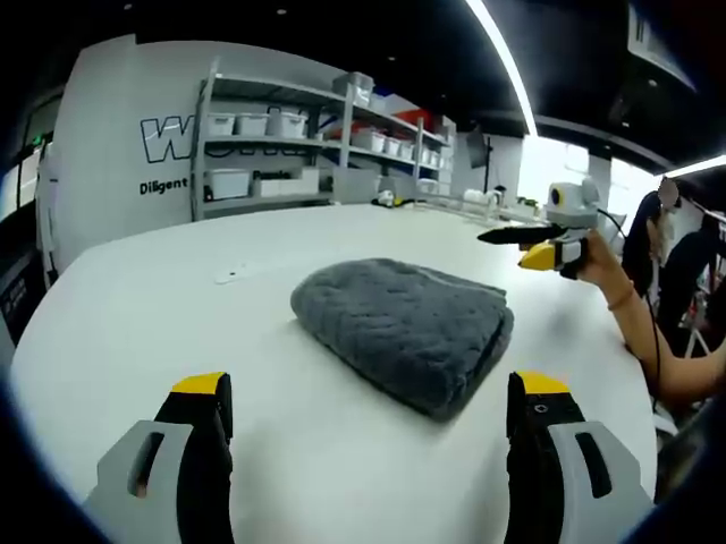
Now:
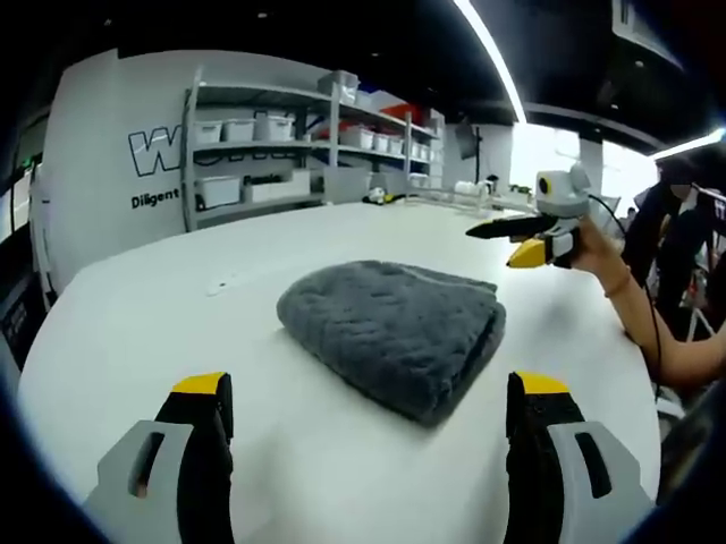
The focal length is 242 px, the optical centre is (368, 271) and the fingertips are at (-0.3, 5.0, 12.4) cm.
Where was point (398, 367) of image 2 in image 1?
[416, 361]
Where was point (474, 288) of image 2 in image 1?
[486, 291]
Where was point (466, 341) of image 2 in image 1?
[480, 340]
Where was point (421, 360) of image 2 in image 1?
[437, 355]
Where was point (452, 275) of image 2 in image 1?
[463, 279]
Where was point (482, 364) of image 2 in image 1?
[491, 364]
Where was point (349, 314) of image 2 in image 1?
[366, 308]
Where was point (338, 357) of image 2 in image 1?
[354, 349]
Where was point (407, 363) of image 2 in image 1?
[425, 357]
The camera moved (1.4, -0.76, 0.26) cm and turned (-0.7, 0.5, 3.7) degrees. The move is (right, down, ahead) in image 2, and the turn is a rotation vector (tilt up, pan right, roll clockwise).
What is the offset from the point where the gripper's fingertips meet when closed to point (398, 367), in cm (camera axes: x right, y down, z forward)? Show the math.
Match in image 1: (416, 361)
Lens distortion: too large to triangulate
Depth by eye ≈ 14.9 cm
Right of the camera ≈ 2.0 cm
Down from the camera ≈ 6.3 cm
Offset = (right, down, depth) - fingertips = (2.0, 6.3, 14.9) - (-0.3, 5.0, 12.4) = (2.3, 1.3, 2.5) cm
If I closed now, would that point be between the fingertips? no
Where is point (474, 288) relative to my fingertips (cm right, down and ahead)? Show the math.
Match in image 1: (486, 291)
Lens distortion: too large to triangulate
Depth by eye ≈ 23.9 cm
Right of the camera ≈ 11.3 cm
Down from the camera ≈ 1.8 cm
Offset = (right, down, depth) - fingertips = (11.3, 1.8, 23.9) - (-0.3, 5.0, 12.4) = (11.6, -3.2, 11.5) cm
If I closed now, would that point be between the fingertips? no
